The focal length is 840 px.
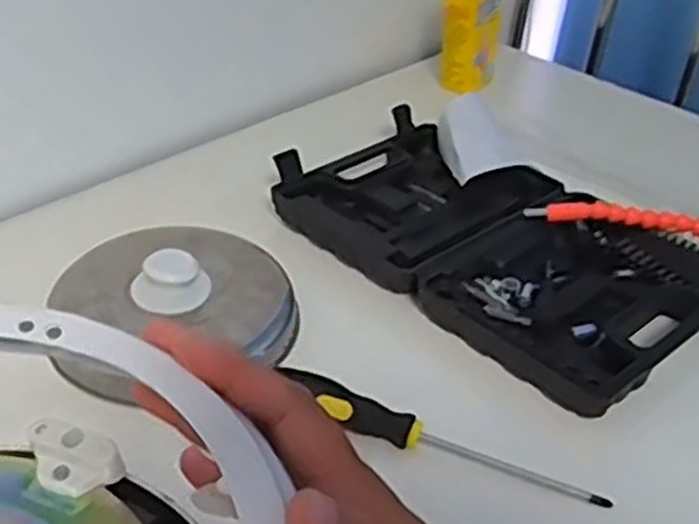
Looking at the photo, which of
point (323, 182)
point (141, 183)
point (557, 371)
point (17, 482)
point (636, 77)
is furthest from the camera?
point (636, 77)

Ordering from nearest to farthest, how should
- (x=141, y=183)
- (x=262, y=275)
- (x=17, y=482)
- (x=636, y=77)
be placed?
(x=17, y=482)
(x=262, y=275)
(x=141, y=183)
(x=636, y=77)

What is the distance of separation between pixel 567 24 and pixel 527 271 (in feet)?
2.16

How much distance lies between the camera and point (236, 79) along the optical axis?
1338 millimetres

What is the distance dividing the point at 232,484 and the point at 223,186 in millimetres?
628

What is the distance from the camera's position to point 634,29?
3.696 feet

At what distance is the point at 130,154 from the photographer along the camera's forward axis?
136.3cm

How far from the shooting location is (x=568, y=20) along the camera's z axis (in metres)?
1.23

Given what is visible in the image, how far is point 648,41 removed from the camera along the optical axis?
112.2cm

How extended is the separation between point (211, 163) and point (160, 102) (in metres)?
0.51

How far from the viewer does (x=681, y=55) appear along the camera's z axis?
3.655 ft

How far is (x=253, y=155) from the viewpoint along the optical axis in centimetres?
83.9

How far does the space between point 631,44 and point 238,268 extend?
2.384ft

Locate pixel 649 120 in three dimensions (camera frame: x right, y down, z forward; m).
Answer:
(0.350, -0.164, 1.024)

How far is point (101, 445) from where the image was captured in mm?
293

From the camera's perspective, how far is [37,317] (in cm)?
26.5

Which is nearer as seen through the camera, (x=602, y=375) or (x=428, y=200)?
(x=602, y=375)

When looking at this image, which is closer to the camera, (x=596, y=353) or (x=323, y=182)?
(x=596, y=353)

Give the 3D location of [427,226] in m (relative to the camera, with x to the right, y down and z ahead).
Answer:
(0.067, -0.031, 0.735)

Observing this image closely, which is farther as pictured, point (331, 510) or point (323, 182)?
point (323, 182)

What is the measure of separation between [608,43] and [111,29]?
69.6cm

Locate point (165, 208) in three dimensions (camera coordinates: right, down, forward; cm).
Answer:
(-19.1, -5.6, 86.5)

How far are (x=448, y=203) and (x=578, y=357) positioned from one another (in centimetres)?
22.7
